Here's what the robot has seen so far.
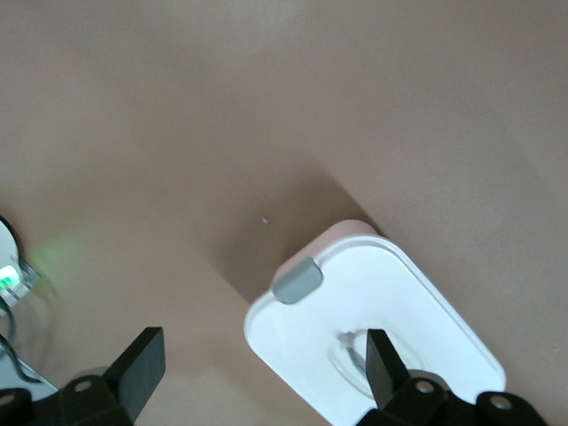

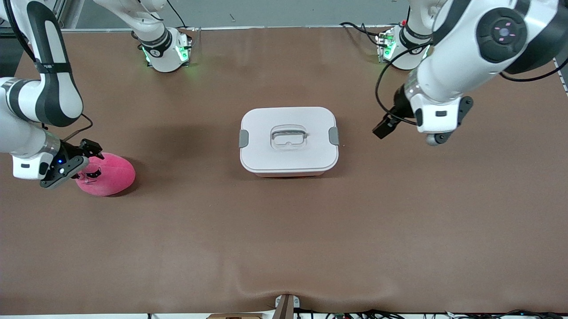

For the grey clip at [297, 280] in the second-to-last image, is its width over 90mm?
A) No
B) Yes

A

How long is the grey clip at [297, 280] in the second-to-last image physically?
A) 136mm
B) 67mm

B

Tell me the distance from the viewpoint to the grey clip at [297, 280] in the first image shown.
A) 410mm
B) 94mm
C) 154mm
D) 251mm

A

